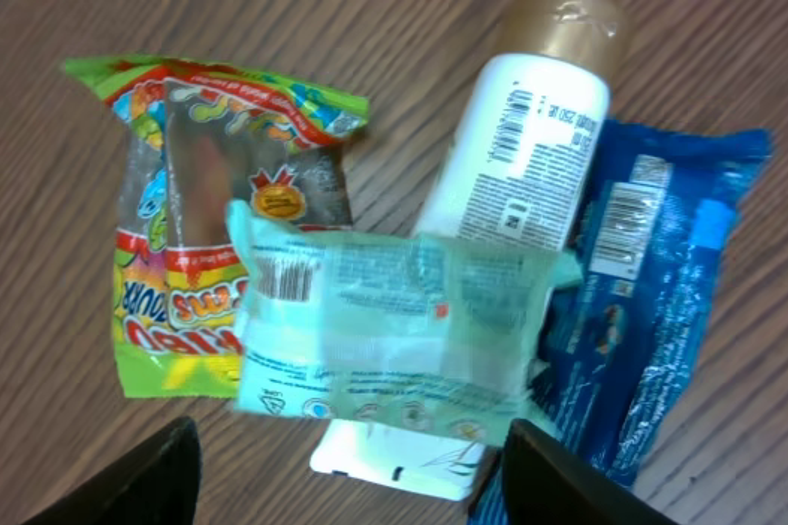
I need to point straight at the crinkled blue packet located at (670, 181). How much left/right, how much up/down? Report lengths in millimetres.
right: 120 / up: 25
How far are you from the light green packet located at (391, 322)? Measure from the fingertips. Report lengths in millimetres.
77
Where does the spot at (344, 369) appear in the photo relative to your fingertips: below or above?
above
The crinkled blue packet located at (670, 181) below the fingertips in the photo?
no
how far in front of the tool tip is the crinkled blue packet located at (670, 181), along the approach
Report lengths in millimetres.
106
